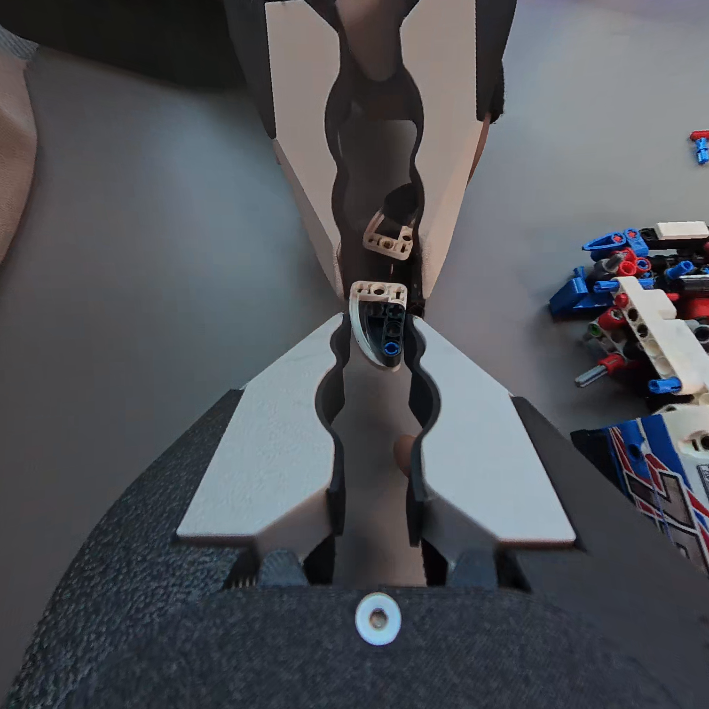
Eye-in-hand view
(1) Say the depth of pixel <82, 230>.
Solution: It's about 19.7 centimetres away.
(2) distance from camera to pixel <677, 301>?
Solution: Approximately 15.8 centimetres.
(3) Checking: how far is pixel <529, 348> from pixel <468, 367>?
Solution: Roughly 9.0 centimetres in a straight line.
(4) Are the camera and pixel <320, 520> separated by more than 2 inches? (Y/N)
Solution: Y
